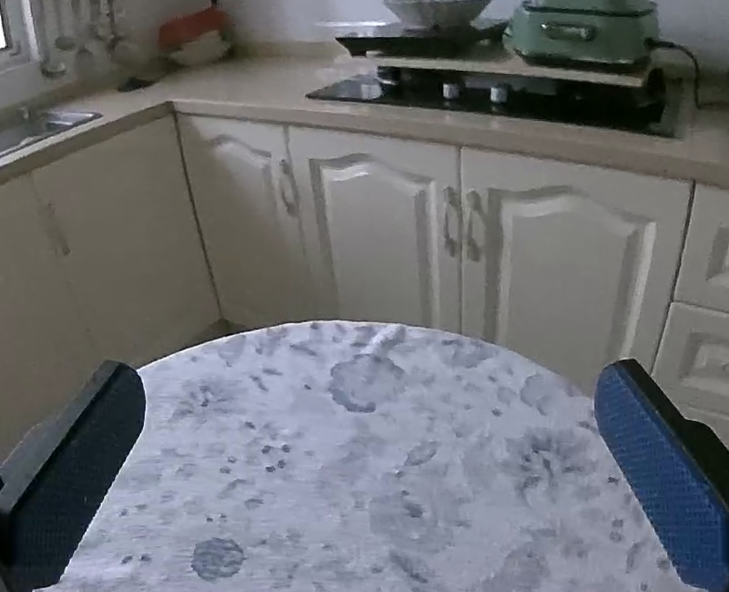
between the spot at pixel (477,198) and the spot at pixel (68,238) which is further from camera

the spot at pixel (68,238)

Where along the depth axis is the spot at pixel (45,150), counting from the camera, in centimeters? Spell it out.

ninety-nine centimetres

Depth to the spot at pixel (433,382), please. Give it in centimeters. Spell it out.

forty-eight centimetres

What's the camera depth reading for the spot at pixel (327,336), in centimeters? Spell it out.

fifty-five centimetres

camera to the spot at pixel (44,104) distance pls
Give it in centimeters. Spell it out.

one hundred thirty-seven centimetres

